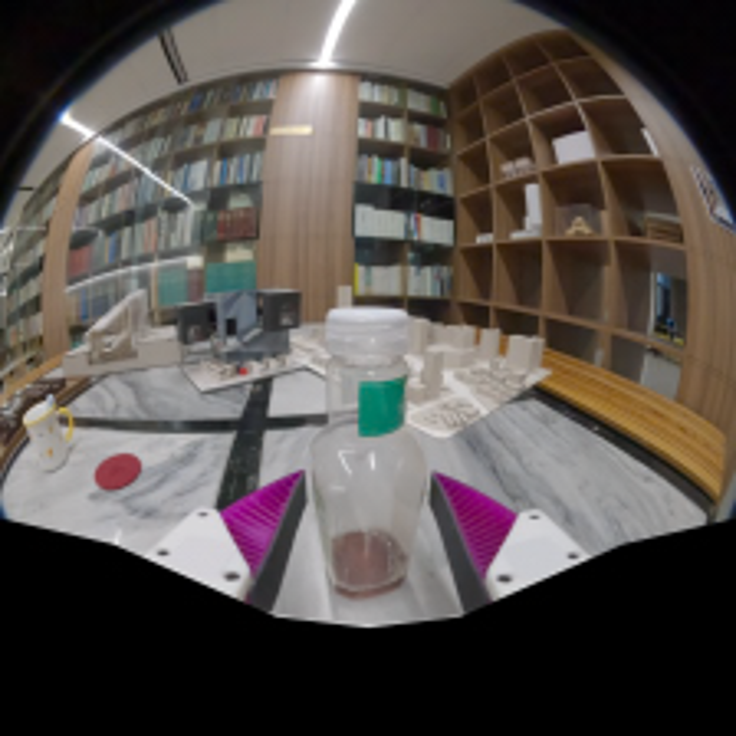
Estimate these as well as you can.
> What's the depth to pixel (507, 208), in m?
1.803 metres.
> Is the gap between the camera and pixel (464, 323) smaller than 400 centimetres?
Yes.
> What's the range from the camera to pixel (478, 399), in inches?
21.7 inches.
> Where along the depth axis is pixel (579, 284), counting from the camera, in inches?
65.2 inches.
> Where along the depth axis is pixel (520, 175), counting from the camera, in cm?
140.8 centimetres.
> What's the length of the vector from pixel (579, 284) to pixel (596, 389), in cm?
132.9 centimetres.
